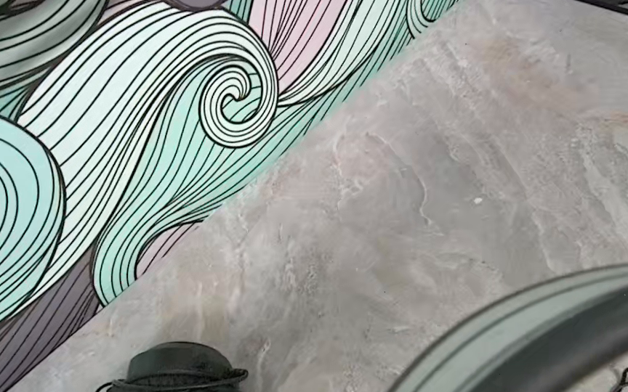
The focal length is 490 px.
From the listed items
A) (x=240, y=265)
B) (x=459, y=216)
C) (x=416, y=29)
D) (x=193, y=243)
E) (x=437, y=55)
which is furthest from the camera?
(x=416, y=29)

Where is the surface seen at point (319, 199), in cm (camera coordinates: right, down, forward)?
(0.7, 0.9, 60.0)

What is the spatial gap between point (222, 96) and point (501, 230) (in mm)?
352

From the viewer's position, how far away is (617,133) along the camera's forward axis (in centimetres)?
53.2

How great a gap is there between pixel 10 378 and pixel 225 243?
0.303 m

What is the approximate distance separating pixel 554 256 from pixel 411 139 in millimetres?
226

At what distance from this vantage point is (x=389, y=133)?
0.636 metres

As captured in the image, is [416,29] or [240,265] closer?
[240,265]

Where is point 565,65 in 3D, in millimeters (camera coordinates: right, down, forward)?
(304, -141, 621)

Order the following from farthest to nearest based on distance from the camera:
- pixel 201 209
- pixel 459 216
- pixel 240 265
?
pixel 201 209 > pixel 240 265 > pixel 459 216

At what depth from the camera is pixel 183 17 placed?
1.836ft

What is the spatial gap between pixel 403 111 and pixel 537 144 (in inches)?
6.77

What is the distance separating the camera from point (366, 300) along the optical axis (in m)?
0.491

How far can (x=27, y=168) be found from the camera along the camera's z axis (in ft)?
1.700

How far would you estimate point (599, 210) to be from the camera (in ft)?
1.568

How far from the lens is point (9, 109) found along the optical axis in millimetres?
492

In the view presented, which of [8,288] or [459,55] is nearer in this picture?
[8,288]

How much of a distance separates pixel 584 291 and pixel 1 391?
69.3cm

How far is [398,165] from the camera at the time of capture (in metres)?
0.598

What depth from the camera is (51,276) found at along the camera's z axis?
1.868ft

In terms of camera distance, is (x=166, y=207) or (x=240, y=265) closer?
(x=240, y=265)

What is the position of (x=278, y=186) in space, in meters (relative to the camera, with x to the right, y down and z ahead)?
(-0.045, -0.007, 0.636)

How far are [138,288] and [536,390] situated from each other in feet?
1.951
